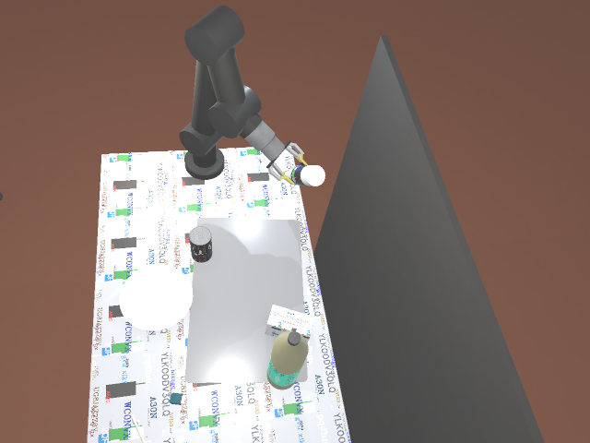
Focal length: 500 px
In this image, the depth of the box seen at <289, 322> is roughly 1.42 meters.
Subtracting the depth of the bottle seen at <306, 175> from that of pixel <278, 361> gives -0.20 meters.
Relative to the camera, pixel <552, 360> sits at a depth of 2.55 meters.
